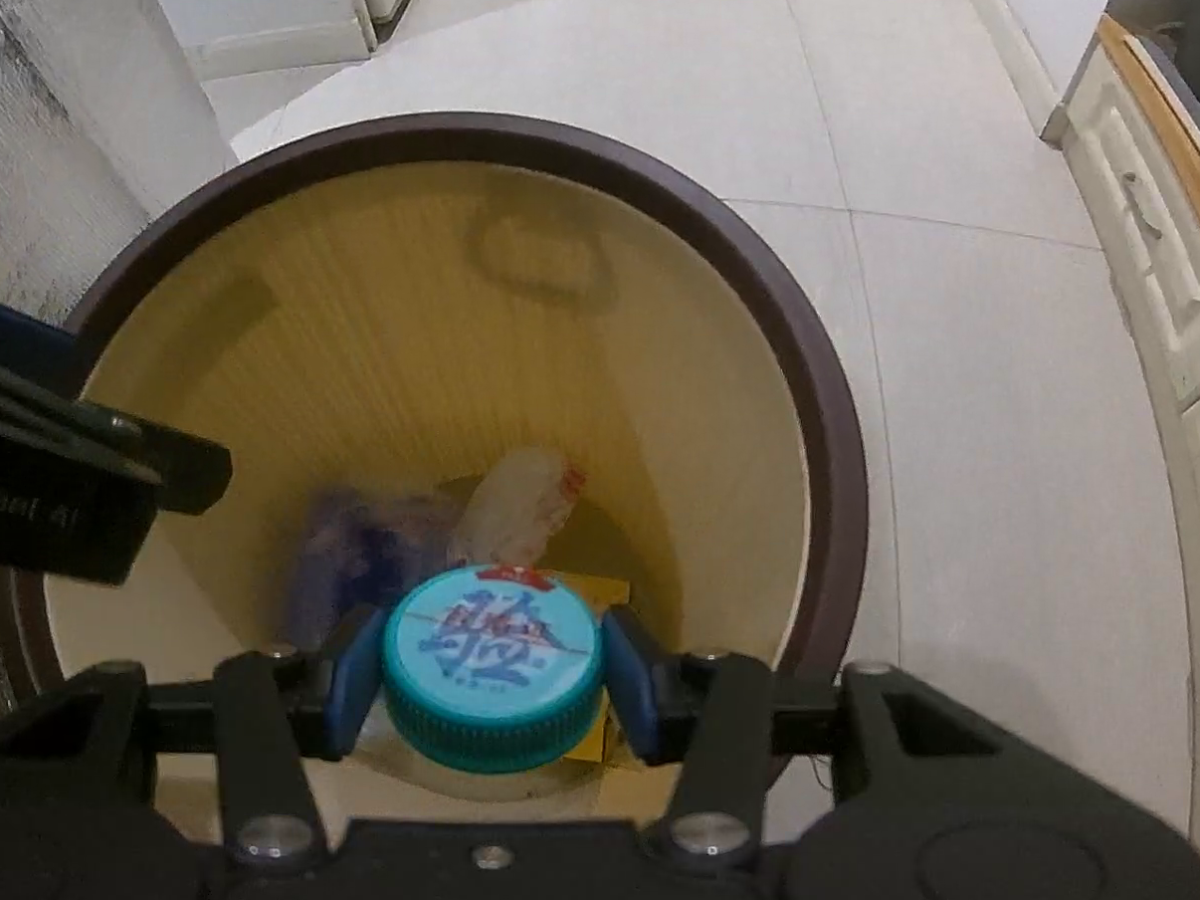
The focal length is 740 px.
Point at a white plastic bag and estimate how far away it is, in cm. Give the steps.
Pixel: (523, 501)
Opposite edges: (475, 491), (554, 533)
Size in the image = √((554 - 475)² + (533 - 491)²) = 89 px
True size ≈ 5.0 cm
Distance = focal length × true size / size in the image = 740 × 5.0 / 89 = 41.6 cm
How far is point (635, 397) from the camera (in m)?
0.322
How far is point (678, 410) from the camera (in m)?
0.293
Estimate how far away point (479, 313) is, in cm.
31.4
